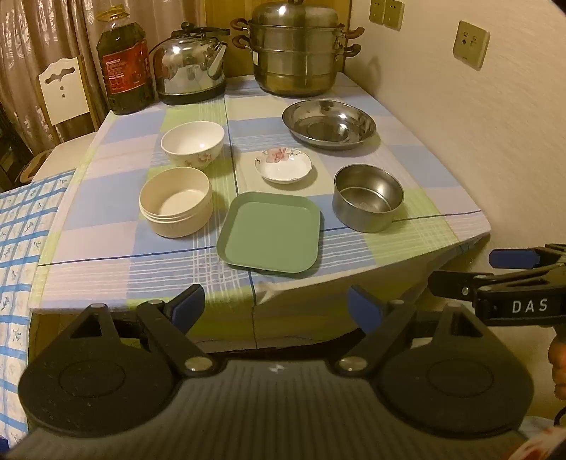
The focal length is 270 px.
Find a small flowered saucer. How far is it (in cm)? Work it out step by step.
Location: (284, 165)
Edge pixels: (255, 165), (312, 165)
Apparent size = 312 − 255 = 57 px
True size ≈ 10.6 cm
Depth = focal length × true size ÷ apparent size = 270 × 10.6 ÷ 57 = 50.2 cm
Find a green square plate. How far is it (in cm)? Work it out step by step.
Location: (271, 234)
Edge pixels: (222, 227), (319, 238)
Apparent size = √((319 − 222)² + (238 − 227)²) = 98 px
True size ≈ 14.4 cm
Depth = focal length × true size ÷ apparent size = 270 × 14.4 ÷ 98 = 39.7 cm
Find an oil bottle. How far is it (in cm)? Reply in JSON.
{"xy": [126, 67], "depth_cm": 56.5}
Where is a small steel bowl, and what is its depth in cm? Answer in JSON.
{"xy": [368, 198], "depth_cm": 43.8}
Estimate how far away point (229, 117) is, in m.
0.634
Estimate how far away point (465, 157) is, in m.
0.453
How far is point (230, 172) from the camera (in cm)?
49.3
